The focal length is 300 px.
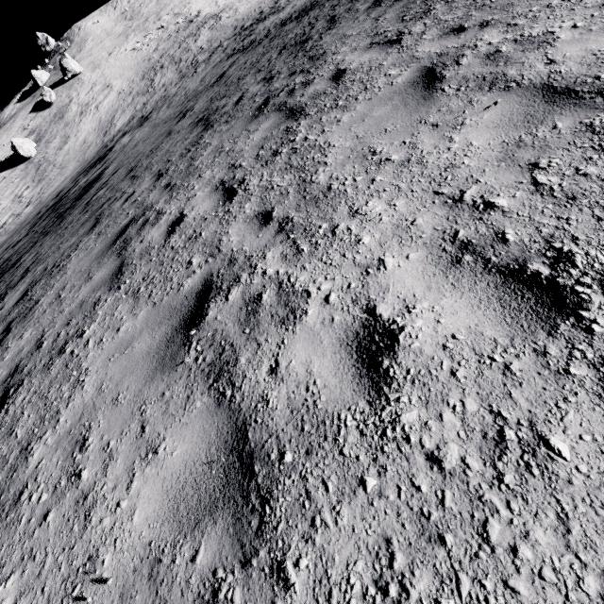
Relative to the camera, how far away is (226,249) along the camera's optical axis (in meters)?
3.63

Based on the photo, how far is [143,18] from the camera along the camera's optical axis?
50.6m

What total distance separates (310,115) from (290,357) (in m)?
4.53

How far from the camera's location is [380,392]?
184 centimetres

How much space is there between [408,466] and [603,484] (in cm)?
78

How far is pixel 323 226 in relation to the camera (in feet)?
10.0

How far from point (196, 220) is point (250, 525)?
4.03 meters

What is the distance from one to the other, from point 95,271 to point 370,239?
16.4 feet

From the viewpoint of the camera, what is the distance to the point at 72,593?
75.2 inches

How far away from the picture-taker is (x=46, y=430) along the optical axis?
9.90 feet

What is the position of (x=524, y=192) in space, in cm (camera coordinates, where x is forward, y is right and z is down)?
(232, 170, -84)

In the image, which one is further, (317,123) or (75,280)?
(75,280)

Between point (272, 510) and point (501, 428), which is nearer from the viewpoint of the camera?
point (501, 428)

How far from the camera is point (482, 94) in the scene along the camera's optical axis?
325 cm

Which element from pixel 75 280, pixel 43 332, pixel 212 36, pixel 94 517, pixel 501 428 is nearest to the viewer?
pixel 501 428

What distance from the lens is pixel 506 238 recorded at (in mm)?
2143

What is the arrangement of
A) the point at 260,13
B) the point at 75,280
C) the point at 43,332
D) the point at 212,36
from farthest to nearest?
the point at 212,36, the point at 260,13, the point at 75,280, the point at 43,332

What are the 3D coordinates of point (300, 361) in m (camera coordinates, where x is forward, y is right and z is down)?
(2.21, -0.01, 0.44)

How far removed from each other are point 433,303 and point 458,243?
57 cm

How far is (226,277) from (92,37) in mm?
78201

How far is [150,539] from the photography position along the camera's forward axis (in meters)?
1.90

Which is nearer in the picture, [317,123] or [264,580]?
[264,580]

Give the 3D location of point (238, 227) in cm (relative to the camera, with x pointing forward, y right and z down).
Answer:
(383, -81, -94)
